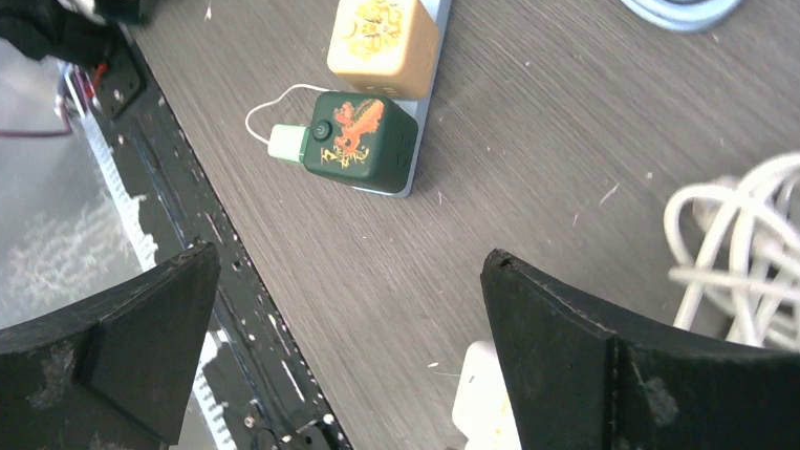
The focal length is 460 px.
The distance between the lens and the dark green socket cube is 0.29 m.
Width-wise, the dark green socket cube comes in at 0.07 m.
